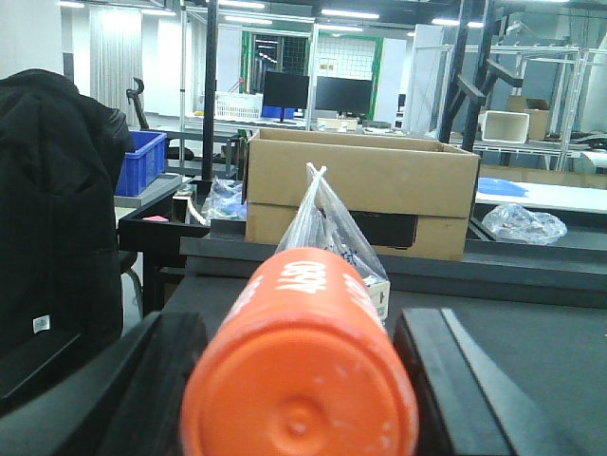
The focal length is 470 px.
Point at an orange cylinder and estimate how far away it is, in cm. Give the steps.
Pixel: (300, 375)
Edges: (204, 351), (395, 351)
Apparent size = 395 - 204 = 191 px
Physical size ~ 3.4 cm
Distance = focal length * physical size / apparent size = 470 * 3.4 / 191 = 8.4 cm
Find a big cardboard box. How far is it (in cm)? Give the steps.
Pixel: (405, 189)
Edges: (245, 183), (470, 202)
Apparent size = sqrt((470 - 245)**2 + (202 - 183)**2) = 226 px
Physical size ~ 44.9 cm
Distance = focal length * physical size / apparent size = 470 * 44.9 / 226 = 93.4 cm
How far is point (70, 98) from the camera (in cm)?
98.8
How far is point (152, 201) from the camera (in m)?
1.419
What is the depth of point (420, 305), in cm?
89.6
